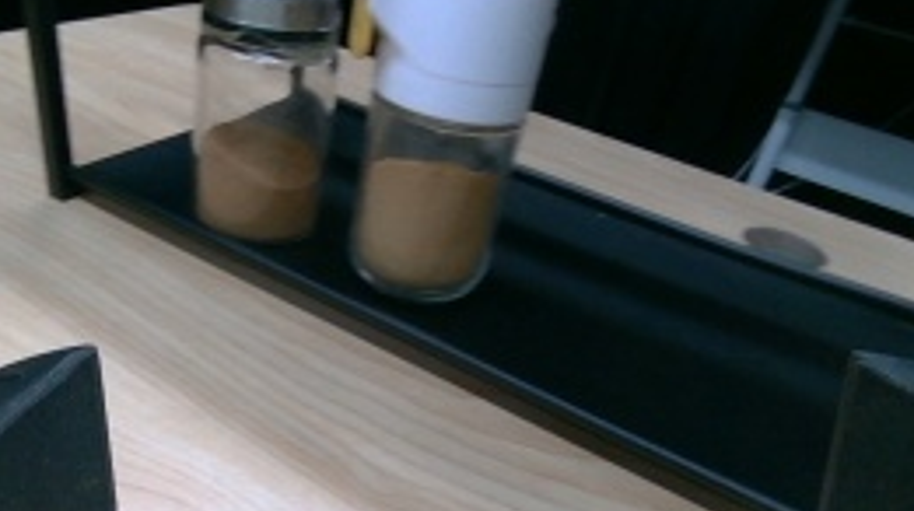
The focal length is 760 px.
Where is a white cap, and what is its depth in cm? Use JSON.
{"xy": [457, 1], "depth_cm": 24.7}
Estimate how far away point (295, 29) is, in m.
0.295
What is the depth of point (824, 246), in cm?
44.5
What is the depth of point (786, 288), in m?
0.389
